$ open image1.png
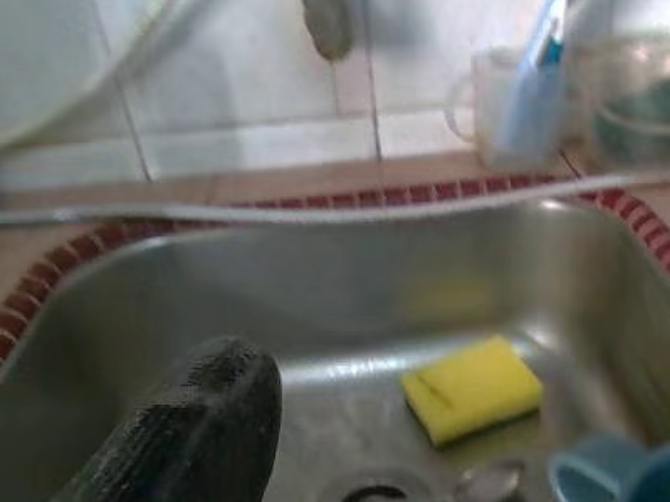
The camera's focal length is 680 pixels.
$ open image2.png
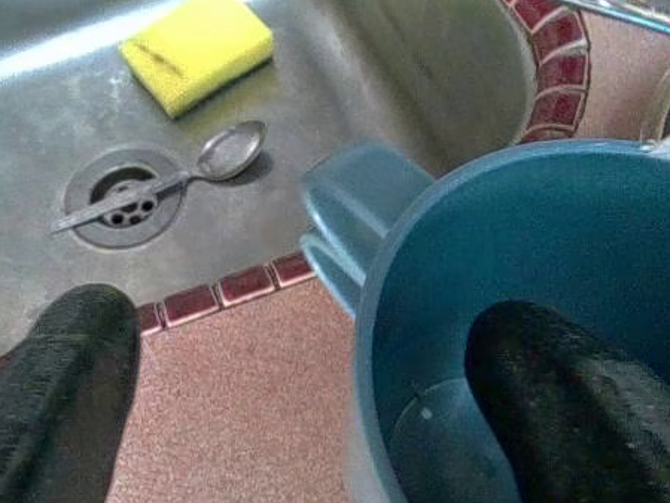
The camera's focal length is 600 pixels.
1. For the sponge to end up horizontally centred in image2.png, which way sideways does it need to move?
Right
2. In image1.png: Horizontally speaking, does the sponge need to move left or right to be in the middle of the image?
Left
